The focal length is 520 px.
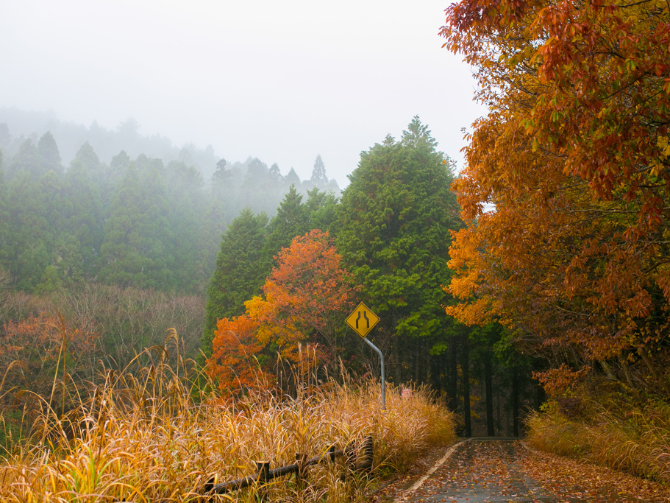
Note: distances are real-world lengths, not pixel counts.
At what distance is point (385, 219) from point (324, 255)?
396 cm

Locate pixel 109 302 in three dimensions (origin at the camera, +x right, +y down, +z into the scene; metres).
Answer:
(-16.01, 3.61, 36.80)

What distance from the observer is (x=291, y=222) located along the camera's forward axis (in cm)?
3522

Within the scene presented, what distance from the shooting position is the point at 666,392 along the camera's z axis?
9770mm

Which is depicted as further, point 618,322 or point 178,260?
point 178,260

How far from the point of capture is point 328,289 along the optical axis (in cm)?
2433

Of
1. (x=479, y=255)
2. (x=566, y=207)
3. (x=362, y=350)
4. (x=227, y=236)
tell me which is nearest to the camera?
(x=566, y=207)

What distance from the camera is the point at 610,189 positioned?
14.3ft

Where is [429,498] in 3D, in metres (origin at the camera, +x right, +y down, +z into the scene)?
(1.12, 2.94, 6.17)

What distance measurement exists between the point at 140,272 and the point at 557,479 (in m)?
42.9

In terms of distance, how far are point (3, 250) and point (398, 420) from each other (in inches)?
1568

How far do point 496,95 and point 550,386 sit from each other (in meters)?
6.66

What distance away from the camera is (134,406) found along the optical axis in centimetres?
367

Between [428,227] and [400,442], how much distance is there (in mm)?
19197

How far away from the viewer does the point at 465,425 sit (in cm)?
2719

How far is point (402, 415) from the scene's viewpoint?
9735 millimetres

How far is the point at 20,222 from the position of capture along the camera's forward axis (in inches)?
1759

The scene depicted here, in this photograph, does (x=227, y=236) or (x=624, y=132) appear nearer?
(x=624, y=132)

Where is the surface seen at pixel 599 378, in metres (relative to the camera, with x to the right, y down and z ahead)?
(6.67, 3.22, 13.08)

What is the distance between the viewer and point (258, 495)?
4.40m

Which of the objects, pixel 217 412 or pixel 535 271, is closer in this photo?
pixel 217 412

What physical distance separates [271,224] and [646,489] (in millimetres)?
33900

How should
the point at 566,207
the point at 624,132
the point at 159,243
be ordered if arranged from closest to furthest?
the point at 624,132 → the point at 566,207 → the point at 159,243
